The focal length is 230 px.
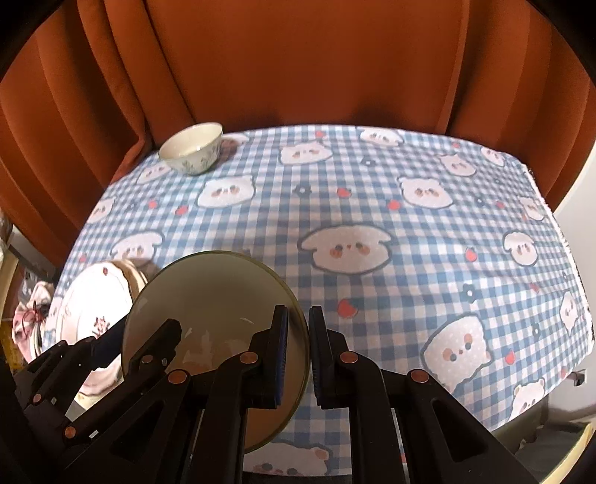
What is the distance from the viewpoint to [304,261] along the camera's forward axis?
0.27m

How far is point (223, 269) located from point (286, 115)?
43.2 cm

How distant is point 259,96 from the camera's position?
15.27 inches

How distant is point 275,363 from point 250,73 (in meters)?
0.48

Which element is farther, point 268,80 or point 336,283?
point 268,80

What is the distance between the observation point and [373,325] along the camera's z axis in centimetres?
22.6

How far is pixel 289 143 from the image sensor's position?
42.0 centimetres

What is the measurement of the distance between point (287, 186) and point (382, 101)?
304 mm

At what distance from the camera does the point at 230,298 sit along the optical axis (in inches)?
5.58

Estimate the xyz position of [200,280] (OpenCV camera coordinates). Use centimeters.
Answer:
(-6.2, 1.6, 14.1)

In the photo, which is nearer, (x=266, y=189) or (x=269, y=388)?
(x=269, y=388)

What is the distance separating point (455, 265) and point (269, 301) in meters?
0.26

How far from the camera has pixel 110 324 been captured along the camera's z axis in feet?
0.68

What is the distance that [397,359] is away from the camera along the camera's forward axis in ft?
0.67

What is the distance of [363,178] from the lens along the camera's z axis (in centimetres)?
35.1

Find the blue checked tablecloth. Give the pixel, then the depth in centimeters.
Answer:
(372,194), 33.0 centimeters

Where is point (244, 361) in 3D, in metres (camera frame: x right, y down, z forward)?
(-0.018, 0.037, 0.073)

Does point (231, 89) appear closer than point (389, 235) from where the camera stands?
No
